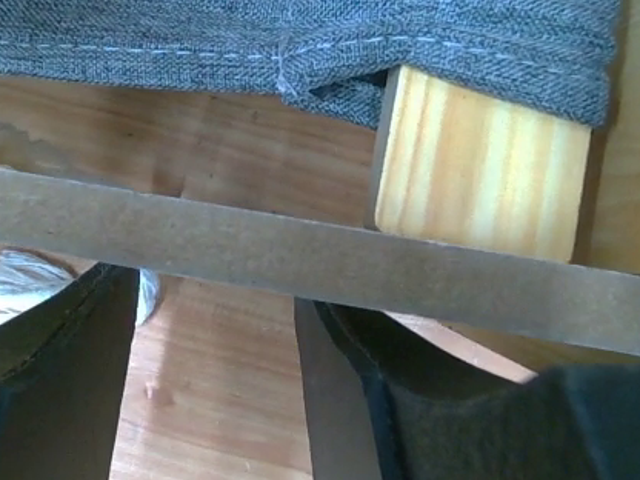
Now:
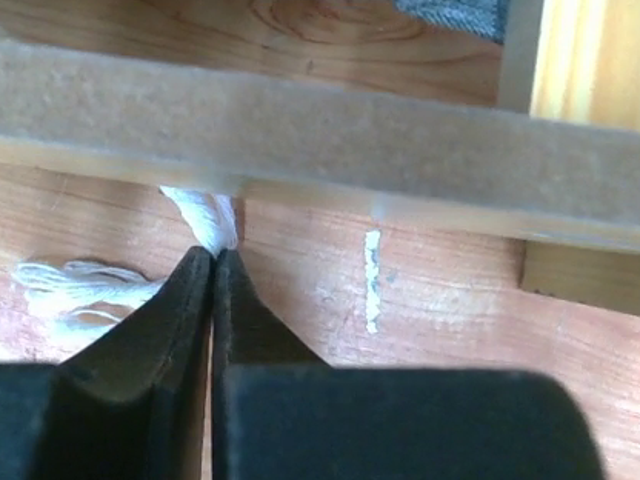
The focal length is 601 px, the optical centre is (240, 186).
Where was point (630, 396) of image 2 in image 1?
hidden
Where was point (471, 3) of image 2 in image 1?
[347, 97]
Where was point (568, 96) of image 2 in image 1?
[409, 186]
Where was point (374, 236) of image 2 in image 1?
hidden
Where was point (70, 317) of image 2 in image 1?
hidden
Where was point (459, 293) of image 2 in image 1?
hidden
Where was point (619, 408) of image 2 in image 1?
hidden
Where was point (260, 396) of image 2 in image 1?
on the gripper
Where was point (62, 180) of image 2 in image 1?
hidden
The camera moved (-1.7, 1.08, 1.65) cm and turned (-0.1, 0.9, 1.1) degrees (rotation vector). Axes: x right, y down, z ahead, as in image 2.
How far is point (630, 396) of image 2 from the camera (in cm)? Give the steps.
Match in image 1: hidden, so can't triangulate
Depth by eye ≈ 14.9 cm
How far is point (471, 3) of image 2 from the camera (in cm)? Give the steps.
Match in image 1: (347, 97)
Lens distortion: small
Without the rotation = (347, 97) rotated by (0.1, -0.9, -1.1) degrees = (336, 94)
Disparity in x = 336 − 471 = -135 px
Pixels from centre = 336 − 240 = 96 px
Depth = (focal length × move right − pixels from centre × move ahead) ÷ disparity = (601 × (-1.7) − 96 × 1.65) ÷ (-135) = (-1021.7 − 158.4) ÷ (-135) = -1180.1 ÷ (-135) = 8.7 cm
